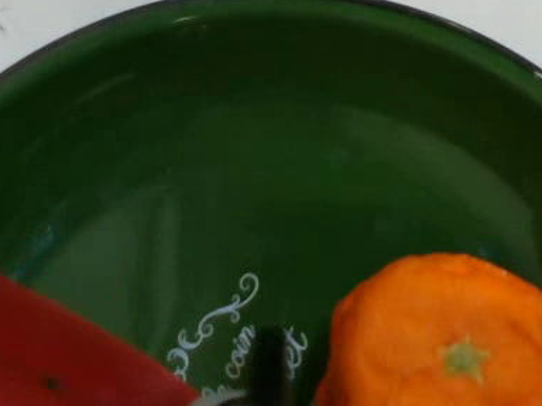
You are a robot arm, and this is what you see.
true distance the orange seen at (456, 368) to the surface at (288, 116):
3.8 inches
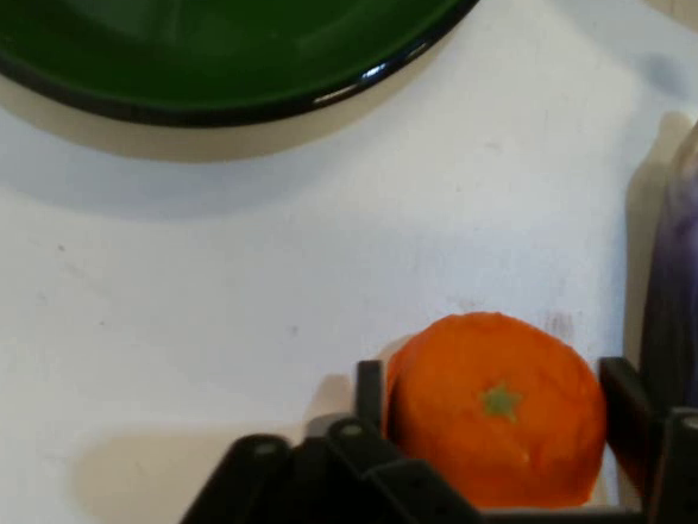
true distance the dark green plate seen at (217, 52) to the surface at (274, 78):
0.9 inches
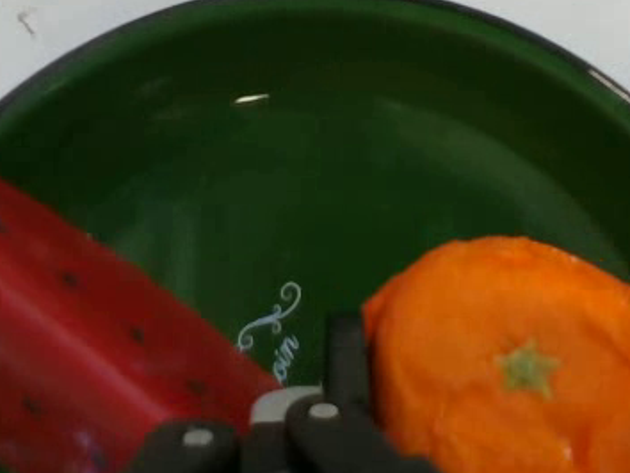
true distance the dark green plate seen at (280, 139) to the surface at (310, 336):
2.2 inches
